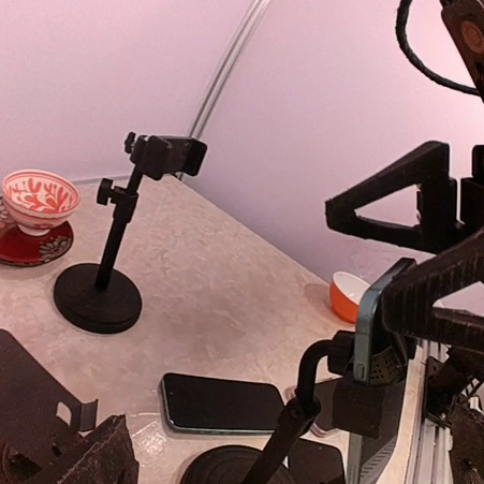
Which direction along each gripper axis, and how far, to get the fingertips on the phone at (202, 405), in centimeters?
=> Left: 8.8 cm, down: 21.5 cm and forward: 19.4 cm.
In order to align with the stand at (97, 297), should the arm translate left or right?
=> Left.
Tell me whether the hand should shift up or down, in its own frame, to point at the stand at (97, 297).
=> Down.
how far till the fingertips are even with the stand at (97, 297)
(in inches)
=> 10.8 in.
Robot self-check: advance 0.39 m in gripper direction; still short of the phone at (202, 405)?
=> No.
